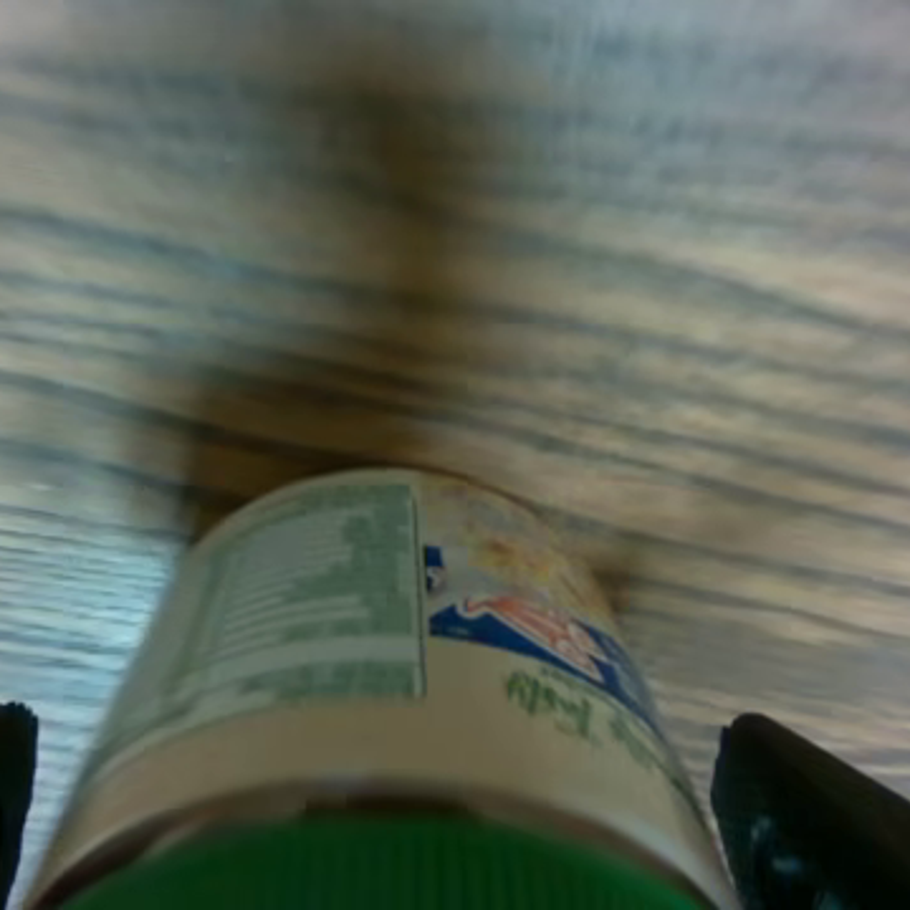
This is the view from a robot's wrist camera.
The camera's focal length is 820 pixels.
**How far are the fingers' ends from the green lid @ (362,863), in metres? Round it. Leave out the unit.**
0.04

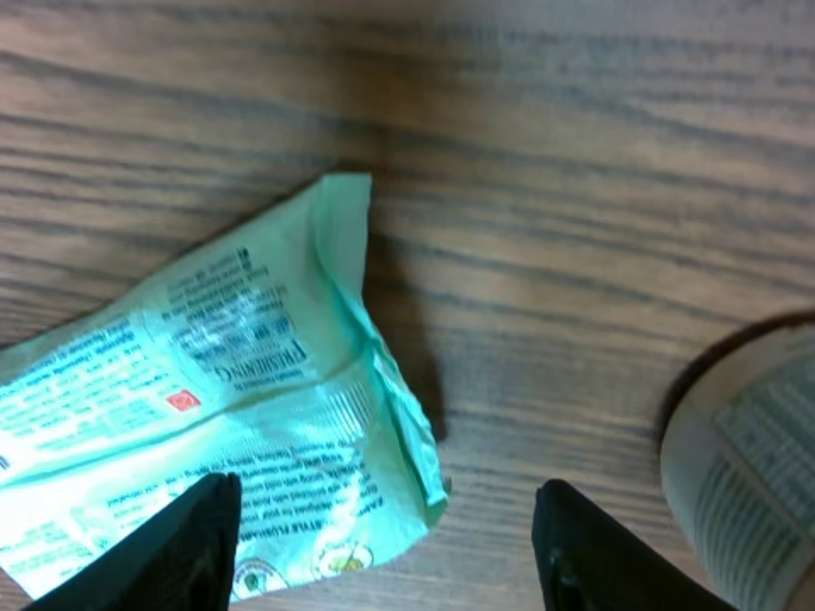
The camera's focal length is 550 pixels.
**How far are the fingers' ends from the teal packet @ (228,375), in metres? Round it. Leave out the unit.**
0.04

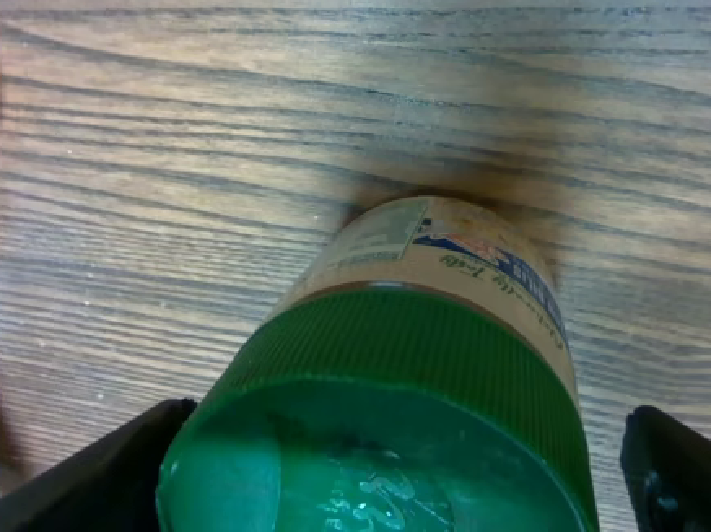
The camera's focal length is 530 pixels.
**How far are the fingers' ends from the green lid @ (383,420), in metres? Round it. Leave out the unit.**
0.03

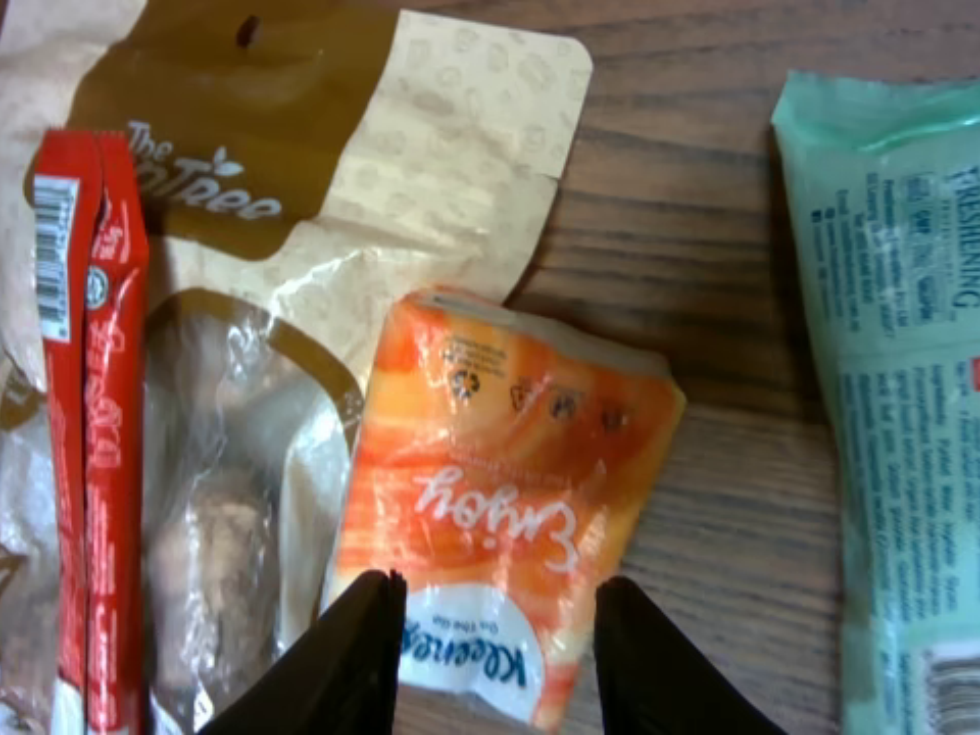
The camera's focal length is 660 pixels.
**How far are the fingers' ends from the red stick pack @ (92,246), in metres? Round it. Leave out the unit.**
0.10

